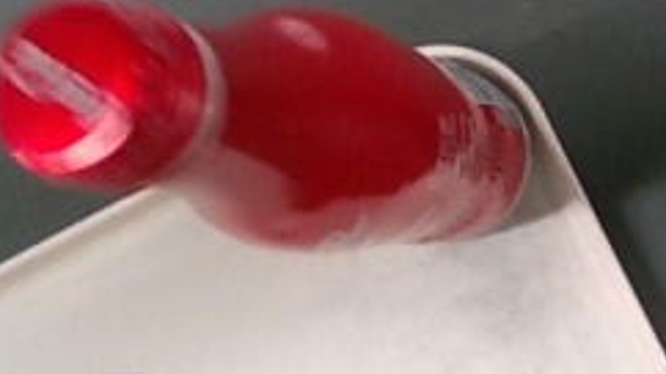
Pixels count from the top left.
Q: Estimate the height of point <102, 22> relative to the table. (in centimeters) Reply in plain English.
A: Its height is 19 centimeters.
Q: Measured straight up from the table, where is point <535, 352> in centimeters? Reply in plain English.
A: Its height is 0 centimeters.
